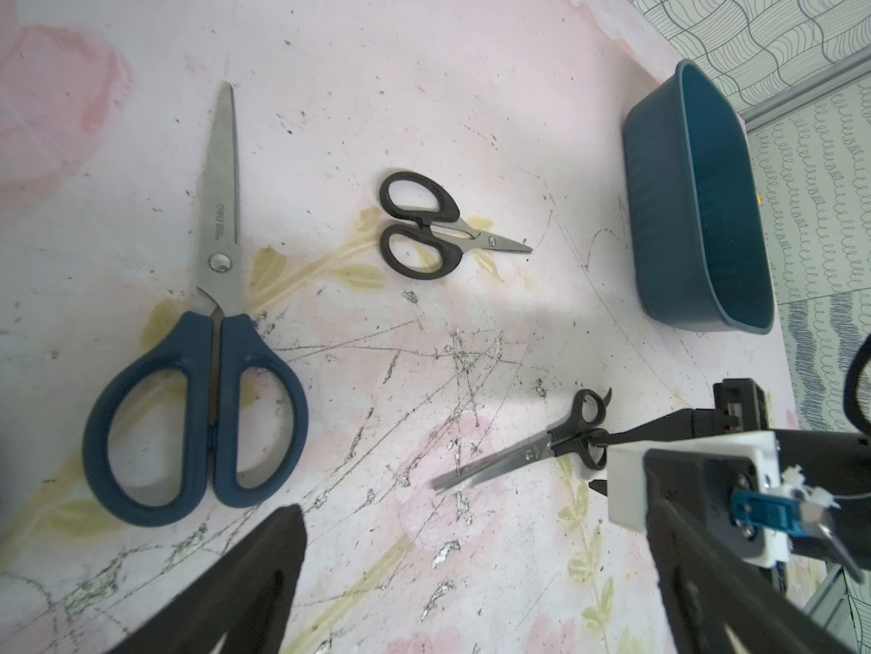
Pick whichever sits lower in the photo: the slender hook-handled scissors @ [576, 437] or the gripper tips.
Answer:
The gripper tips.
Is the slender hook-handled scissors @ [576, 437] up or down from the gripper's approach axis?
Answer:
Down.
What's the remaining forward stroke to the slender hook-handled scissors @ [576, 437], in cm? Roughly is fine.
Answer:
13 cm.
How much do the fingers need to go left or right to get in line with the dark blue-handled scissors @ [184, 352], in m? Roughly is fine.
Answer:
0.11 m to the left.
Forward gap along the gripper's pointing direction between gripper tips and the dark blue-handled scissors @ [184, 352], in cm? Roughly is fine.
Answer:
5 cm.
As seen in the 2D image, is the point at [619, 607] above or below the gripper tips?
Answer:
Below.
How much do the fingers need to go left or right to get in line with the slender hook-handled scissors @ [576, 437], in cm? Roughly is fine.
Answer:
7 cm to the right.
